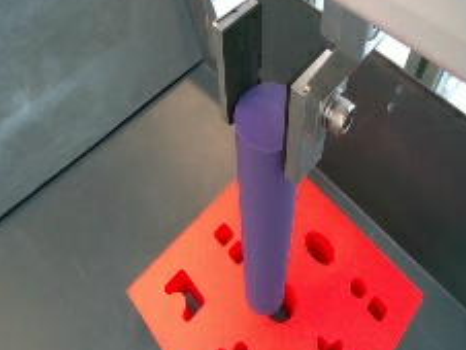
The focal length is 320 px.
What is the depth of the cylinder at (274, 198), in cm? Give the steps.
Real span ≈ 3.1 cm
Opposite edges: (239, 201), (296, 197)
Span in the image = √((296 - 239)² + (201 - 197)²) = 57 px
Depth = focal length · real span / span in the image = 320 · 3.1 / 57 = 17.4 cm
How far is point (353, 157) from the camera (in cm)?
41.7
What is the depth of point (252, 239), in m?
0.195
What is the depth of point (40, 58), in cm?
45.1
